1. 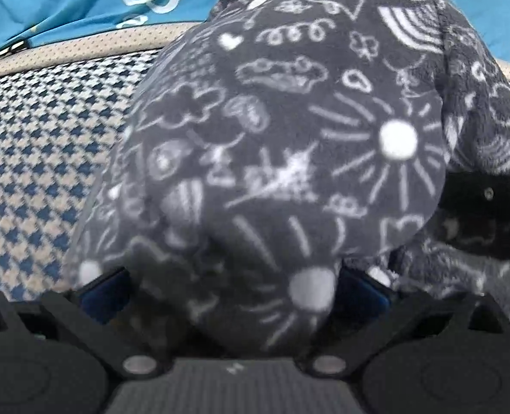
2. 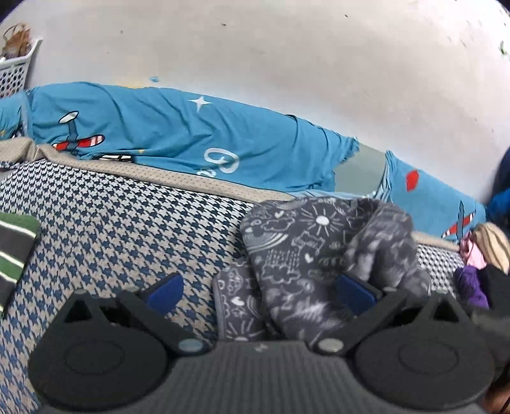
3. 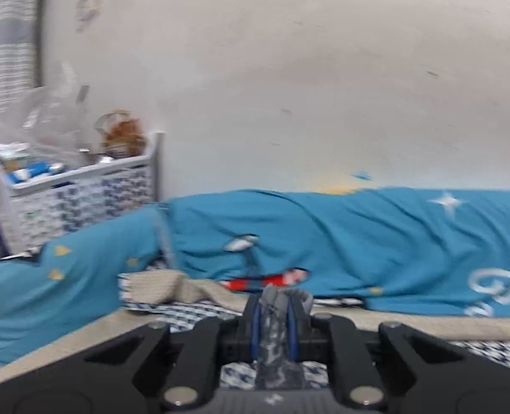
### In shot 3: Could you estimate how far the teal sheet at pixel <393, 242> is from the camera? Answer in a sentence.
The depth of the teal sheet at pixel <393, 242> is 39.3 cm.

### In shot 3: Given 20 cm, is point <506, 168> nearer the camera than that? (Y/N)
N

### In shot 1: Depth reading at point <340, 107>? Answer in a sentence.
The camera sees point <340, 107> at a depth of 10.9 cm.

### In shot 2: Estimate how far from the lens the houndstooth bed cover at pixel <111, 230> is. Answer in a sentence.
The houndstooth bed cover at pixel <111, 230> is at a depth of 31.2 cm.

